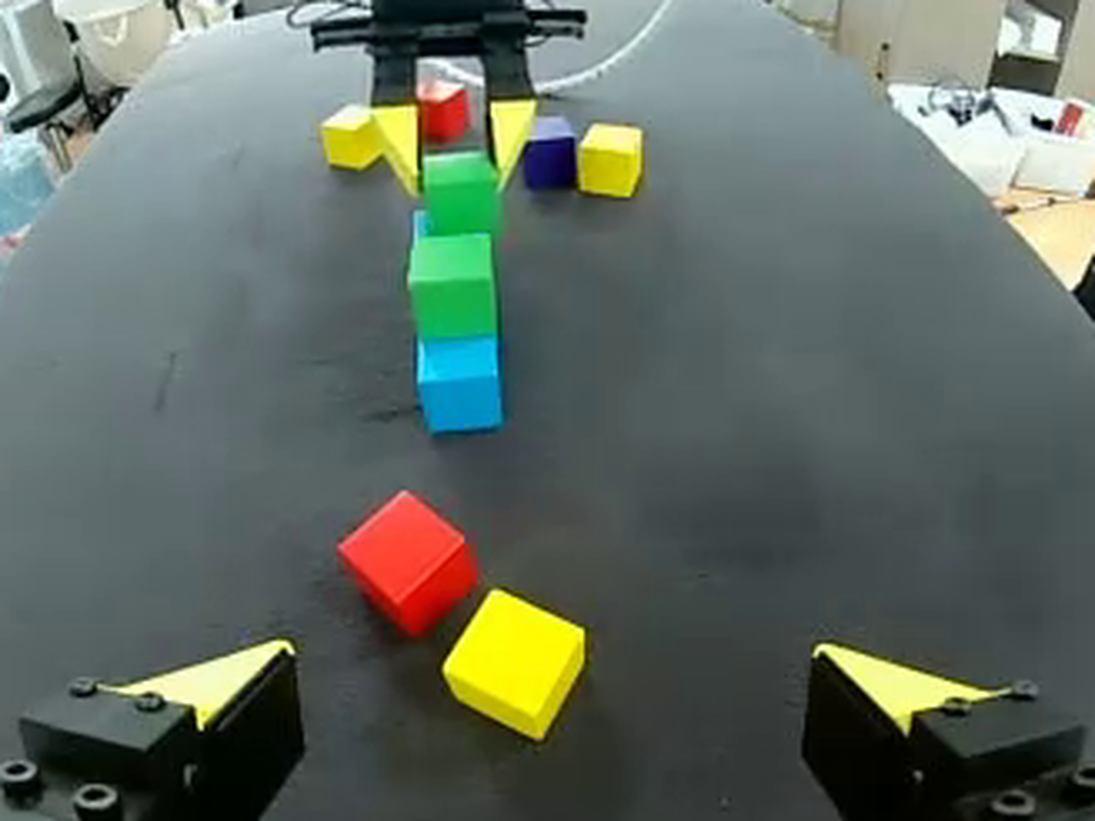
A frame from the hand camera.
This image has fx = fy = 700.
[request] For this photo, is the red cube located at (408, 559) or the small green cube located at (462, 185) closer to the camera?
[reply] Closer: the red cube
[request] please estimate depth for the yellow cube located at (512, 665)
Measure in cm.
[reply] The yellow cube located at (512, 665) sits about 19.1 centimeters away.
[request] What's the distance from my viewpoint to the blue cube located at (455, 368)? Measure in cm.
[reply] It's 26.5 centimeters away.
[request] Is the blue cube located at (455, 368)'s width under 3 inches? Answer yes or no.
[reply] Yes.
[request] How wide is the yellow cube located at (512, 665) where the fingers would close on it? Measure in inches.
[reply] I'd estimate 1.4 inches.
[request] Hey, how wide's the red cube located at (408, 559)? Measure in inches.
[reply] 1.6 inches wide.
